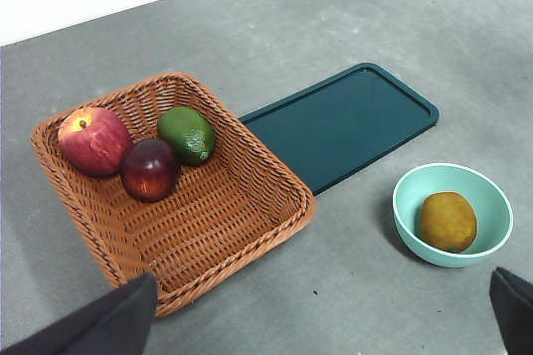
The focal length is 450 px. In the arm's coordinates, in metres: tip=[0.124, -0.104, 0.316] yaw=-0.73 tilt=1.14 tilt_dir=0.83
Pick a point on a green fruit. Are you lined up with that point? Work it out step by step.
Green fruit: at (187, 133)
Spot straight below the gripper: below the image
Error right in the image ≈ -0.151 m
Error up in the image ≈ 0.324 m
Image right, in the arm's axes = (cos(yaw), sin(yaw)) = (cos(-0.73), sin(-0.73)) = (0.745, -0.667)
Image up, in the arm's axes = (-sin(yaw), cos(yaw)) = (0.667, 0.745)
Move = error right × image right + error up × image up = -0.151 × (0.745, -0.667) + 0.324 × (0.667, 0.745) = (0.104, 0.342) m
Goal = tip + move = (0.124, -0.104) + (0.104, 0.342) = (0.228, 0.238) m
Length of the move = √(0.104² + 0.342²) = 0.357 m
Lined up (within 0.02 m)? 0.357 ≥ 0.02, so no
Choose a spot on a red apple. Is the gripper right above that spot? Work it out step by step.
Red apple: at (93, 139)
Spot straight below the gripper: below the image
Error right in the image ≈ -0.240 m
Error up in the image ≈ 0.297 m
Image right, in the arm's axes = (cos(yaw), sin(yaw)) = (cos(-0.73), sin(-0.73)) = (0.745, -0.667)
Image up, in the arm's axes = (-sin(yaw), cos(yaw)) = (0.667, 0.745)
Move = error right × image right + error up × image up = -0.240 × (0.745, -0.667) + 0.297 × (0.667, 0.745) = (0.019, 0.381) m
Goal = tip + move = (0.124, -0.104) + (0.019, 0.381) = (0.143, 0.277) m
Length of the move = √(0.019² + 0.381²) = 0.381 m
Lined up (within 0.02 m)? 0.381 ≥ 0.02, so no
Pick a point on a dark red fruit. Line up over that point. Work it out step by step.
Dark red fruit: at (150, 168)
Spot straight below the gripper: below the image
Error right in the image ≈ -0.178 m
Error up in the image ≈ 0.270 m
Image right, in the arm's axes = (cos(yaw), sin(yaw)) = (cos(-0.73), sin(-0.73)) = (0.745, -0.667)
Image up, in the arm's axes = (-sin(yaw), cos(yaw)) = (0.667, 0.745)
Move = error right × image right + error up × image up = -0.178 × (0.745, -0.667) + 0.270 × (0.667, 0.745) = (0.047, 0.320) m
Goal = tip + move = (0.124, -0.104) + (0.047, 0.320) = (0.171, 0.216) m
Length of the move = √(0.047² + 0.320²) = 0.323 m
Already lined up (within 0.02 m)? 0.323 ≥ 0.02, so no
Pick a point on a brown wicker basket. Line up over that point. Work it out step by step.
Brown wicker basket: at (229, 204)
Spot straight below the gripper: below the image
Error right in the image ≈ -0.105 m
Error up in the image ≈ 0.269 m
Image right, in the arm's axes = (cos(yaw), sin(yaw)) = (cos(-0.73), sin(-0.73)) = (0.745, -0.667)
Image up, in the arm's axes = (-sin(yaw), cos(yaw)) = (0.667, 0.745)
Move = error right × image right + error up × image up = -0.105 × (0.745, -0.667) + 0.269 × (0.667, 0.745) = (0.101, 0.270) m
Goal = tip + move = (0.124, -0.104) + (0.101, 0.270) = (0.225, 0.166) m
Length of the move = √(0.101² + 0.270²) = 0.288 m
Already lined up (within 0.02 m)? 0.288 ≥ 0.02, so no
